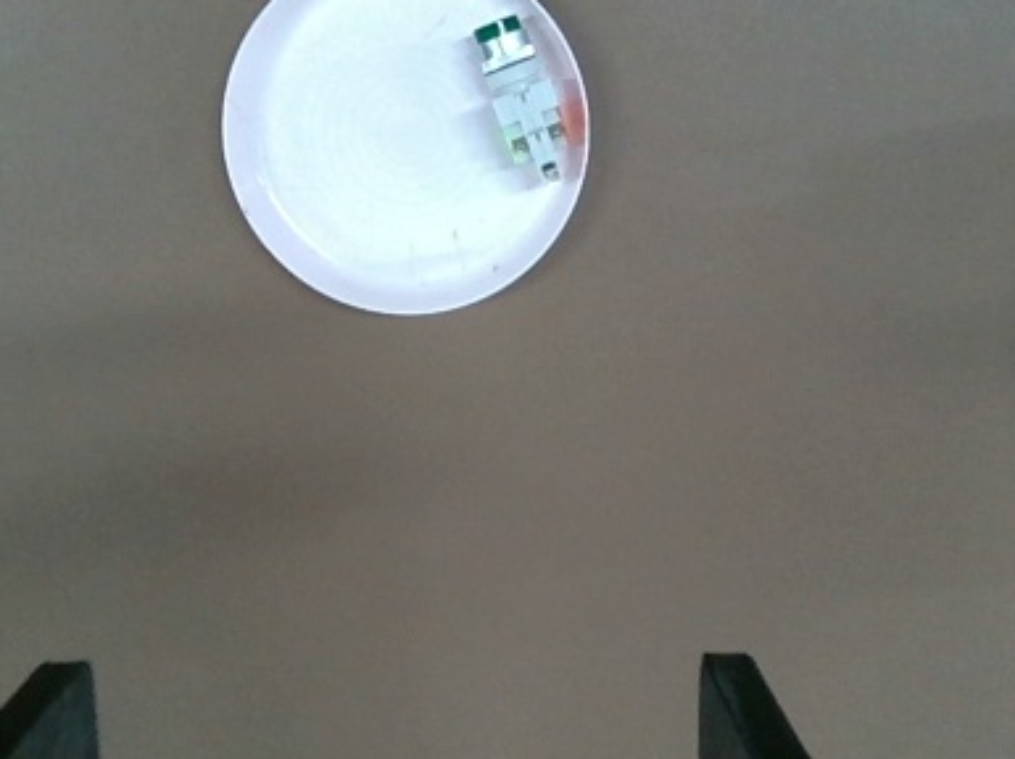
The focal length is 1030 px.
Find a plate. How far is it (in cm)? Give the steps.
Position in the image: (375, 177)
Endpoints: (222, 130), (586, 130)
Size in pixels = 586 − 222 = 364 px
True size ≈ 18.6 cm
Distance = focal length × true size / size in pixels = 1030 × 18.6 / 364 = 52.6 cm
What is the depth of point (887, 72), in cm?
52.2
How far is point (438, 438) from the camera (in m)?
0.57
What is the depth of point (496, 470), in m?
0.57
